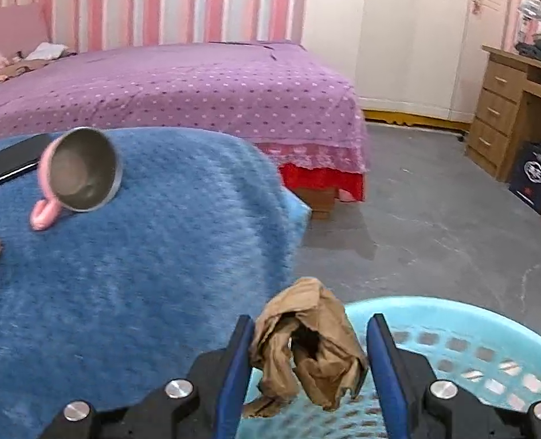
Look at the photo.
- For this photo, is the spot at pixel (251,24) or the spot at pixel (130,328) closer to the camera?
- The spot at pixel (130,328).
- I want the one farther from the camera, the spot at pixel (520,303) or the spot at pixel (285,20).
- It would be the spot at pixel (285,20).
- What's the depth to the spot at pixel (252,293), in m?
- I'd estimate 0.30 m.
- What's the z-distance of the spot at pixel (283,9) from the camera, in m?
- Looks like 2.50 m.
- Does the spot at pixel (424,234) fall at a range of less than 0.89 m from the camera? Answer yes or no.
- No.
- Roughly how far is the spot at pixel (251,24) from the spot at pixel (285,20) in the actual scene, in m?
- Around 0.27 m.
